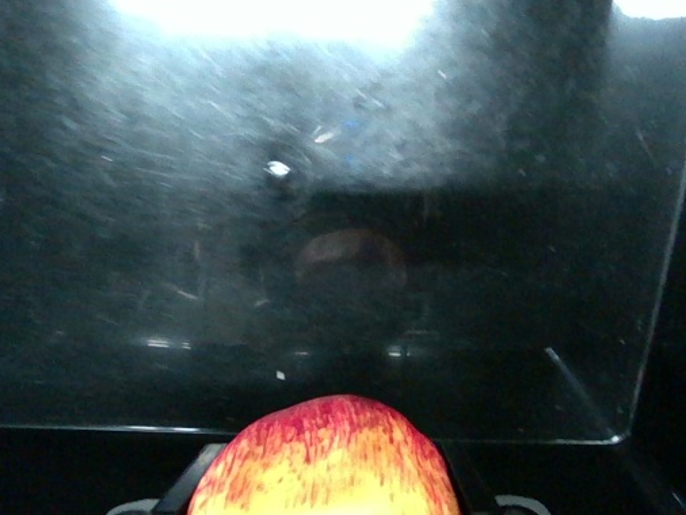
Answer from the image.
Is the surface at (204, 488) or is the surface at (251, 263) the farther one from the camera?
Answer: The surface at (251, 263)
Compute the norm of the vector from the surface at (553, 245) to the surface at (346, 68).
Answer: 99 millimeters
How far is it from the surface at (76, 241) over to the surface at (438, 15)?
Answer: 152 millimeters
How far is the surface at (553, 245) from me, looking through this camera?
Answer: 193 millimeters
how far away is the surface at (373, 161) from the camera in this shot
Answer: 187 millimeters
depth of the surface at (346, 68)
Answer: 179 millimeters
